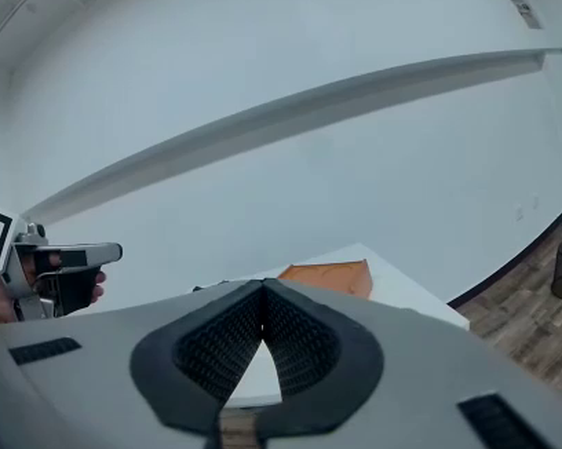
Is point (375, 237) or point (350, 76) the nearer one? Point (350, 76)
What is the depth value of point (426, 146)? 100.2 cm
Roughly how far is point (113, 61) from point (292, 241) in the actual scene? 157.1 cm
